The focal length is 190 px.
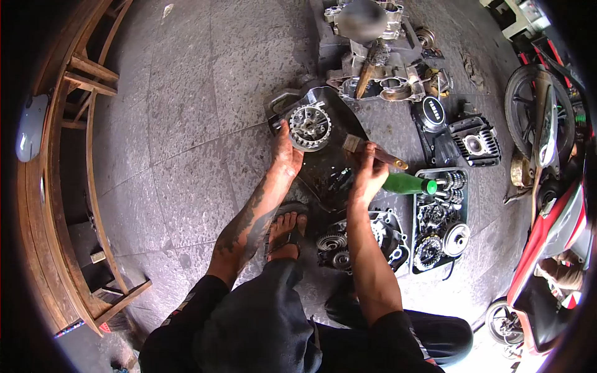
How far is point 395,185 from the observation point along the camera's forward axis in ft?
1.485

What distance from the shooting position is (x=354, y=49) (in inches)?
13.69

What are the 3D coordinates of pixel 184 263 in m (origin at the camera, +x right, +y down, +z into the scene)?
(-0.429, 0.271, 0.524)

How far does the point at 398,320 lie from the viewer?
0.231 metres

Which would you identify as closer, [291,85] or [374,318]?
[374,318]

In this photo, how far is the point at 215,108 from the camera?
1.647 ft

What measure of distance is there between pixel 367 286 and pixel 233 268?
0.251 metres

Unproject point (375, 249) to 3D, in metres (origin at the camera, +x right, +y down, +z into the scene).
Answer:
(0.124, 0.119, 0.324)

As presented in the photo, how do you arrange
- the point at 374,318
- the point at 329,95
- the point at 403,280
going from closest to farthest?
1. the point at 374,318
2. the point at 329,95
3. the point at 403,280

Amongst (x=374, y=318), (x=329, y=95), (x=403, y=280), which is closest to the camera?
(x=374, y=318)

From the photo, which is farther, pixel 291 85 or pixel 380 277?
pixel 291 85

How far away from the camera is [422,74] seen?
0.511 metres

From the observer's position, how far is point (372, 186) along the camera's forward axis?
345mm

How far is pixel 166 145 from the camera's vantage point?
495mm

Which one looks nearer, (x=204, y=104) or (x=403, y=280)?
(x=204, y=104)

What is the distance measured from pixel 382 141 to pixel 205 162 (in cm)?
52.9

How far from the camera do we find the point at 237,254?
0.326m

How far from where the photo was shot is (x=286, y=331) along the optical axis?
0.133 metres

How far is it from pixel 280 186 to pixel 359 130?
0.744ft

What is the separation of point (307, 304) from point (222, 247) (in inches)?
15.75

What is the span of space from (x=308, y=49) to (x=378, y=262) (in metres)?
0.622

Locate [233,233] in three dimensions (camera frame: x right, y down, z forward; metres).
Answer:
(-0.136, 0.087, 0.323)

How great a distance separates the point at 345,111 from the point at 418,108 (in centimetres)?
27.1
